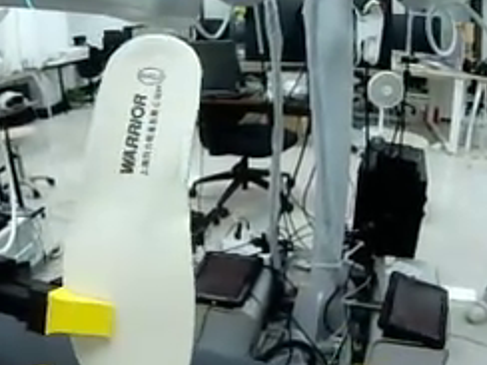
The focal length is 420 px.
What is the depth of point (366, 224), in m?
1.458
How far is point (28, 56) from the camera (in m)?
5.275
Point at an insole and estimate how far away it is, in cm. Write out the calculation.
Pixel: (142, 218)
Opposite edges: (71, 223), (189, 226)
Apparent size = sqrt((189 - 71)^2 + (226 - 223)^2) = 118 px
Physical size ≈ 7.4 cm
Distance from the camera = focal length * physical size / apparent size = 420 * 7.4 / 118 = 26.3 cm
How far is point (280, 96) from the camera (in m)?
1.097
